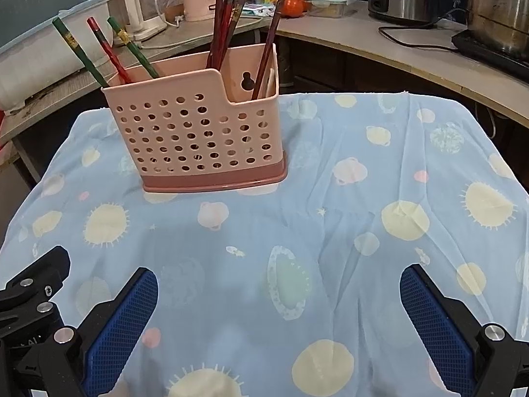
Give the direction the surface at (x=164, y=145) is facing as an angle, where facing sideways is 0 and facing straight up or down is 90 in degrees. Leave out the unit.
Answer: 4
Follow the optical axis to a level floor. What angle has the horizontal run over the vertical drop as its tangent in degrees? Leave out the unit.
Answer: 44
